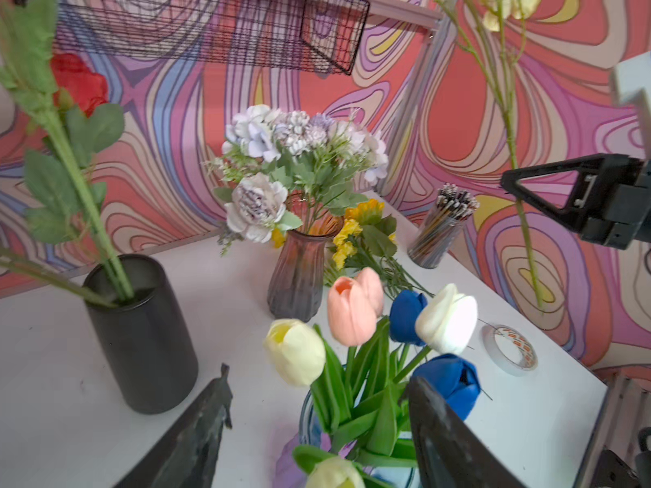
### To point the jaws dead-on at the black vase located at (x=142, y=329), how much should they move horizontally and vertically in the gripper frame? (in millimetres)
174 mm left, 110 mm down

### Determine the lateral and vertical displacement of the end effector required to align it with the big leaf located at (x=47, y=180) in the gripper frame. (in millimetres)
243 mm left, 22 mm up

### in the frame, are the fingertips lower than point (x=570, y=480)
No

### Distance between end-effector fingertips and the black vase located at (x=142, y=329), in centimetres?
Approximately 25.0 cm

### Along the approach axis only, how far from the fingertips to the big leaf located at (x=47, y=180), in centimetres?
Approximately 18.1 cm

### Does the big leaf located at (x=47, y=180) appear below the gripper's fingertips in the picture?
No

